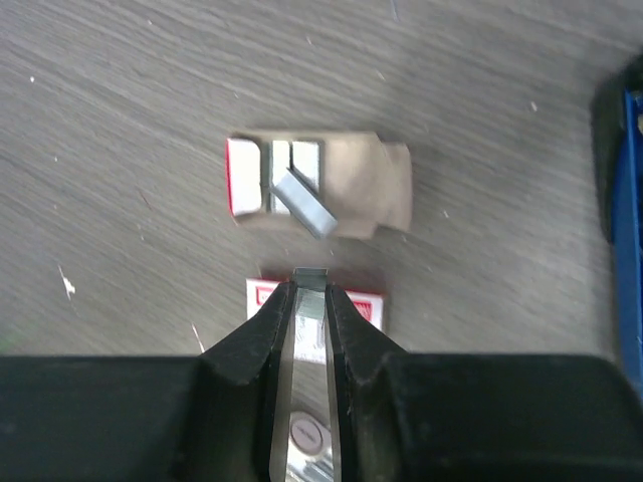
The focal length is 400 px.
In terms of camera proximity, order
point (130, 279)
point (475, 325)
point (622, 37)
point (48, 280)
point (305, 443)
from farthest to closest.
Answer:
point (48, 280), point (130, 279), point (305, 443), point (475, 325), point (622, 37)

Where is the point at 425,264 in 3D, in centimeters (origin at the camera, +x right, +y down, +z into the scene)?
(5.0, 0.9, 18.1)

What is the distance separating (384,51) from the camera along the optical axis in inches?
6.41

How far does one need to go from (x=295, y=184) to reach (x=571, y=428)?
157mm

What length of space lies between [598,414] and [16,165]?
1.011ft

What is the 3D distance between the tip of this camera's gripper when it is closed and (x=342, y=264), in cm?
4.7

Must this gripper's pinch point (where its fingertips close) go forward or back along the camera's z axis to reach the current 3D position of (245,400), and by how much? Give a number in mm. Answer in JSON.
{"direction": "back", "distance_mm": 102}

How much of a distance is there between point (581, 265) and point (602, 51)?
0.081 m

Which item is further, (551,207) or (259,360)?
(551,207)

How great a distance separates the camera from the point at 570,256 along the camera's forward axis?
0.527 feet

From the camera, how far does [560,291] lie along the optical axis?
16.5 cm

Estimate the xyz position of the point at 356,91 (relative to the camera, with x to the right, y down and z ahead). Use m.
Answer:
(0.017, -0.067, 0.170)

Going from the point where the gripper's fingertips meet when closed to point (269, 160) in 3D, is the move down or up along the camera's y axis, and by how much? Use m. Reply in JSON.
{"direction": "up", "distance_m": 0.059}

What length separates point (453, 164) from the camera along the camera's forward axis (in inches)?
6.52

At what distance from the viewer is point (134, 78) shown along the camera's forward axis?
20.3 cm

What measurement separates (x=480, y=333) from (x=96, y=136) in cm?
22.7

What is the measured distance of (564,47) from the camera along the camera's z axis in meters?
0.143

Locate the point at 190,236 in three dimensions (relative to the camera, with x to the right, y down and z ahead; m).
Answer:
(-0.069, -0.005, 0.218)

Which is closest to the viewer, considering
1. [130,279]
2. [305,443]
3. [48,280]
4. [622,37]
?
[622,37]

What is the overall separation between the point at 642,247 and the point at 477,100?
0.078 metres

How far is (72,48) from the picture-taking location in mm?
211

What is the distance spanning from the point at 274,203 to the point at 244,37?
7.7cm

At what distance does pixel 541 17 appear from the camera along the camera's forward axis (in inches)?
5.64

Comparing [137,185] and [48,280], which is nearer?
[137,185]

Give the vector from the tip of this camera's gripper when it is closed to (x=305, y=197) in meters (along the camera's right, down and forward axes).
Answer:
(-0.002, -0.040, 0.030)

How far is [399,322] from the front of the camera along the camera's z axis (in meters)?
0.192

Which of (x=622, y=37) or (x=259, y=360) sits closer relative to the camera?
(x=259, y=360)
